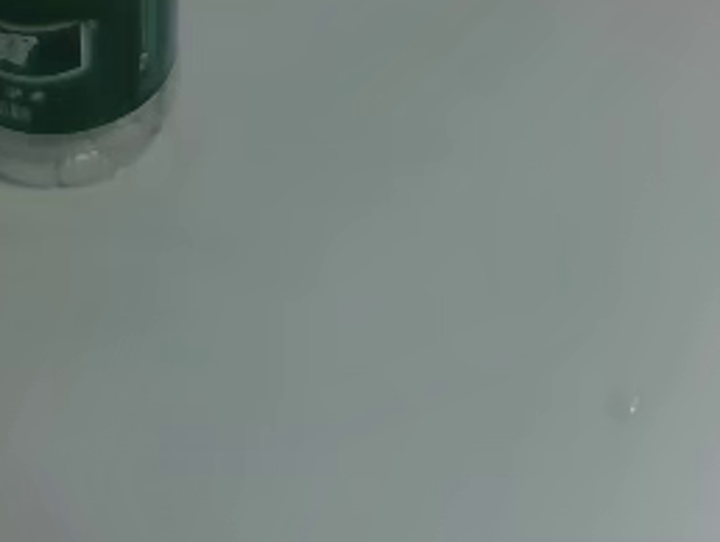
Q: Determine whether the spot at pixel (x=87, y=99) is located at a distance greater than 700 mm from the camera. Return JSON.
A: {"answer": false}
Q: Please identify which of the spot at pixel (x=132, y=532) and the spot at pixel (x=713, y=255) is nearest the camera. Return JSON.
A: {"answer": "spot at pixel (x=132, y=532)"}
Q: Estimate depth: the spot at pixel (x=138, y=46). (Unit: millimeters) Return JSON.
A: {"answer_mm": 371}
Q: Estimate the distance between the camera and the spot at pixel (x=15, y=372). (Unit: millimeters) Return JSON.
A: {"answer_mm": 371}
